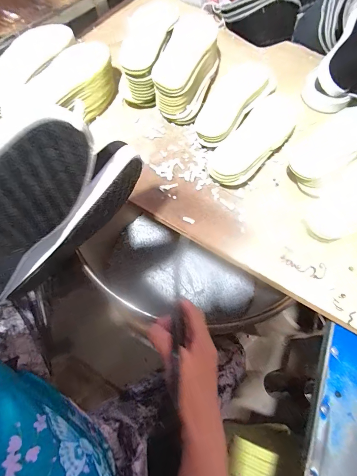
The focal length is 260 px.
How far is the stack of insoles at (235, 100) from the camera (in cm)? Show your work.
Opposite edges: (197, 136), (266, 67)
Physical size ≈ 19.9 cm
Size in the image = sqrt((266 - 197)^2 + (136 - 67)^2) = 98 px
Depth = focal length * physical size / size in the image = 260 * 19.9 / 98 = 52.8 cm
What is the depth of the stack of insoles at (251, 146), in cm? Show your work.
Opposite edges: (290, 103), (214, 180)
Physical size ≈ 20.6 cm
Size in the image = sqrt((290 - 214)^2 + (180 - 103)^2) = 108 px
Depth = focal length * physical size / size in the image = 260 * 20.6 / 108 = 49.6 cm
